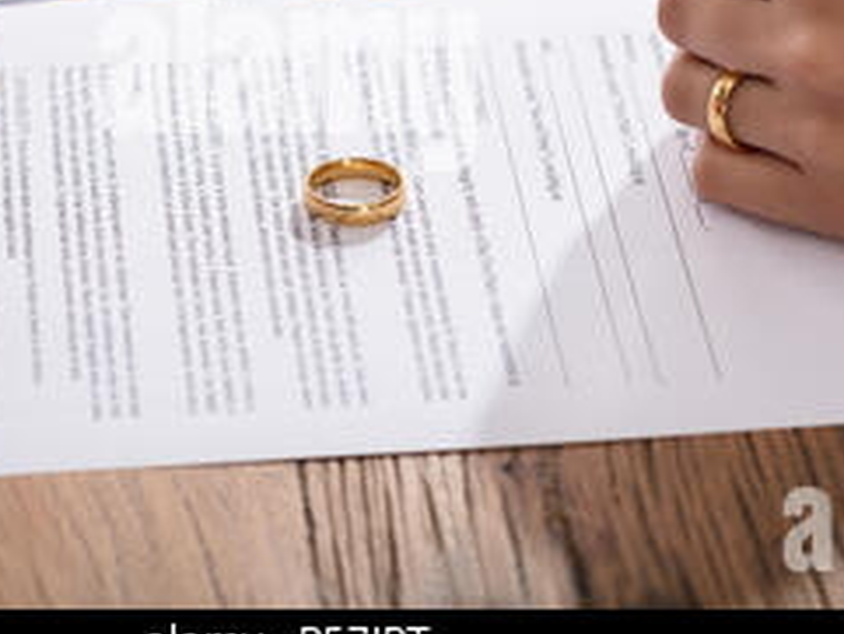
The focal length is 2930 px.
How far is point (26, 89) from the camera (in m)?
0.667
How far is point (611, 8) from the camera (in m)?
0.692
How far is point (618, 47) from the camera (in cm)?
68.1
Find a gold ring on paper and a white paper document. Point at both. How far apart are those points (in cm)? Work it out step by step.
Gold ring on paper: at (355, 176), depth ≈ 64.3 cm
White paper document: at (267, 299), depth ≈ 61.2 cm
Difference across the image ≈ 3.1 cm
Depth difference = 64.3 − 61.2 = 3.1 cm
Total distance = √(difference across the image² + depth difference²) = √(3.1² + 3.1²) = 4.4 cm
